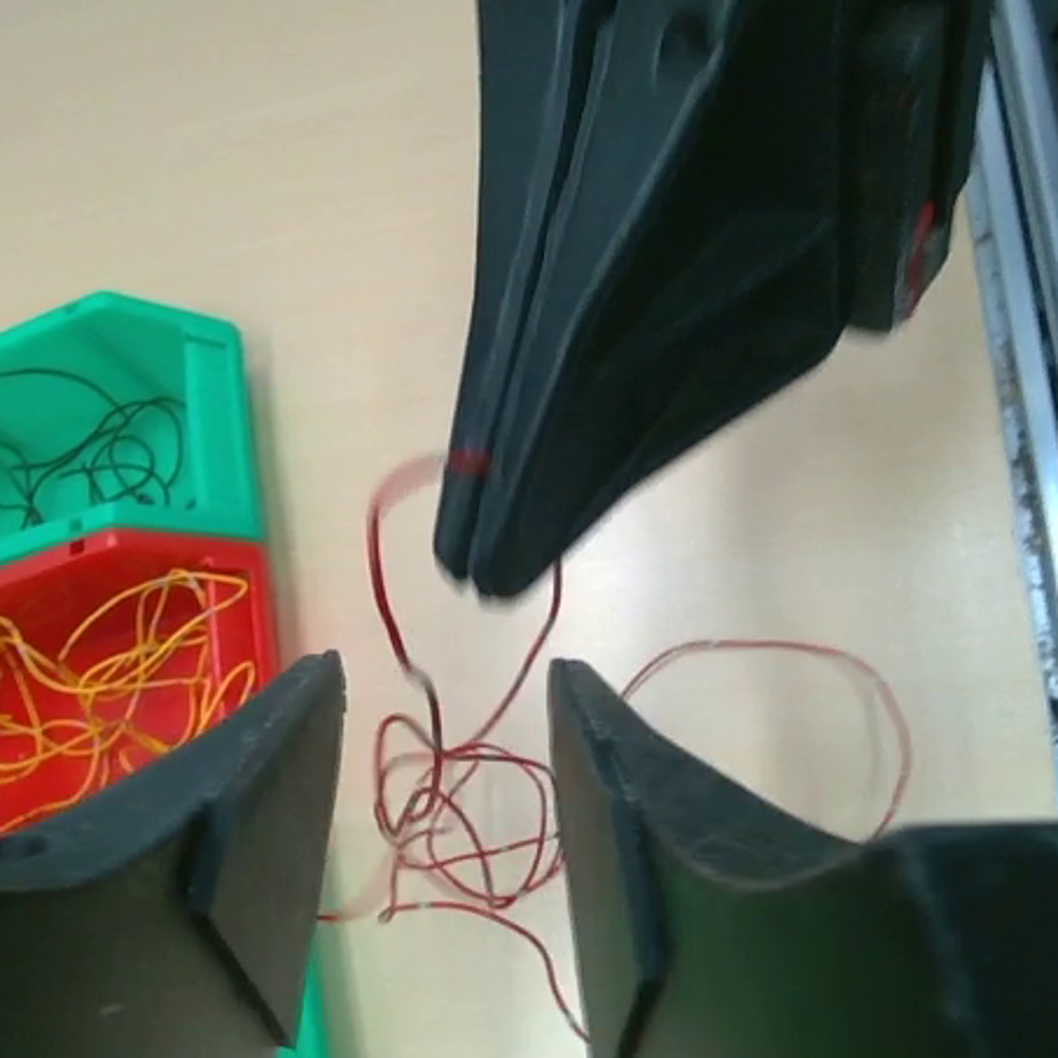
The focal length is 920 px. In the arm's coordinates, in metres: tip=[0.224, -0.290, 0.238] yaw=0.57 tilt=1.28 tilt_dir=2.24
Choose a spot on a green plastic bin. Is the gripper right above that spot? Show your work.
Green plastic bin: pixel (94, 419)
Where the gripper would land: (642, 822)
Gap right in the image: about -0.264 m
Gap up in the image: about 0.209 m
Image right, in the arm's axes = (cos(yaw), sin(yaw)) = (cos(0.57), sin(0.57)) = (0.842, 0.540)
Image up, in the arm's axes = (-sin(yaw), cos(yaw)) = (-0.540, 0.842)
Move = gap right * image right + gap up * image up = -0.264 * (0.842, 0.540) + 0.209 * (-0.540, 0.842) = (-0.335, 0.033) m
Target = tip + move = (0.224, -0.290) + (-0.335, 0.033) = (-0.111, -0.257) m
Distance to move = sqrt((-0.335)^2 + 0.033^2) = 0.337 m
Lined up (within 0.02 m)? 0.337 >= 0.02, so no
